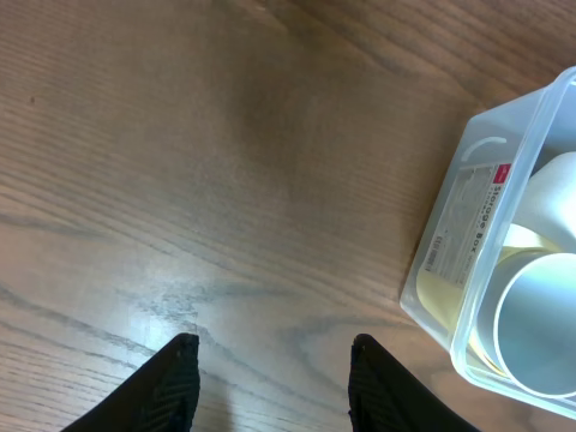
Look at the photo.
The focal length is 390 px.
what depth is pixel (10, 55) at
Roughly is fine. about 25 centimeters
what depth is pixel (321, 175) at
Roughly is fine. about 30 centimeters
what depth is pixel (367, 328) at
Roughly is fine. about 31 centimeters
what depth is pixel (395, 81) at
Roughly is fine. about 30 centimeters
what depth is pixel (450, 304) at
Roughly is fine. about 23 centimeters
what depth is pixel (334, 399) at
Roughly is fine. about 31 centimeters
